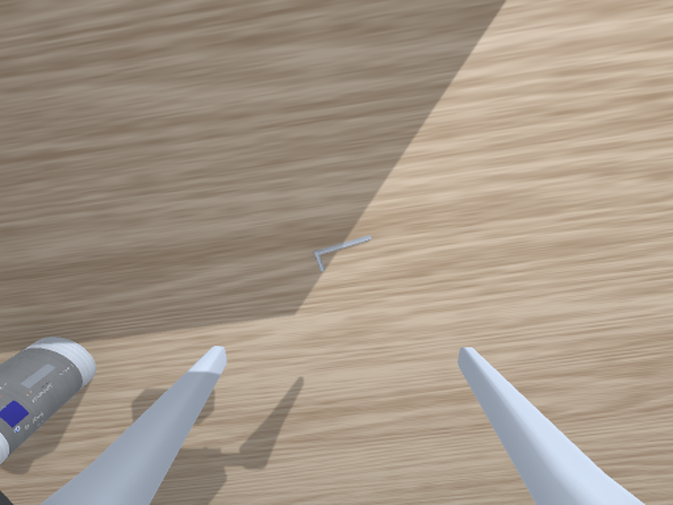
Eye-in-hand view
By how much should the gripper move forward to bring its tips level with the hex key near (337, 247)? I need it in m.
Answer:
0.117 metres.
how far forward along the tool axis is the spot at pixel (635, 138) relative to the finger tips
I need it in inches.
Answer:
4.9 inches.
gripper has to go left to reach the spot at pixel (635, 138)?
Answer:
No.
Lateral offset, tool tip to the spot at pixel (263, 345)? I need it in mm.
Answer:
74 millimetres left.
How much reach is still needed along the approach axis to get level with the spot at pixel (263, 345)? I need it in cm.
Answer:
12.2 centimetres.
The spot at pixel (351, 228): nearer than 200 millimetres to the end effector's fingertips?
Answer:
Yes.
